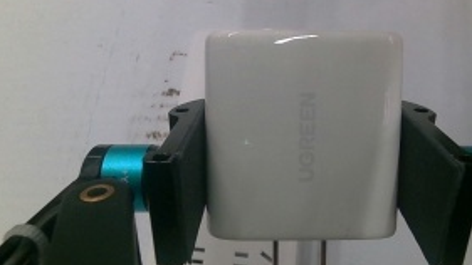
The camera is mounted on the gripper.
Please check if the white charger near <303, 86>'s width goes beyond 8 centimeters.

No

